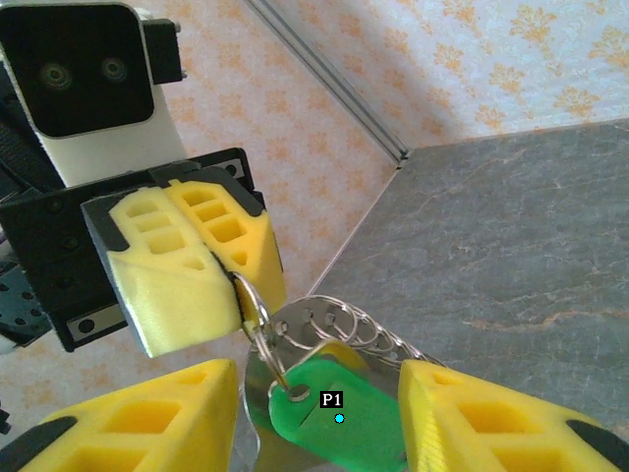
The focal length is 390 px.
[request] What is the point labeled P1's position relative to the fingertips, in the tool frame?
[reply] Right: 5 mm, down: 19 mm and forward: 3 mm
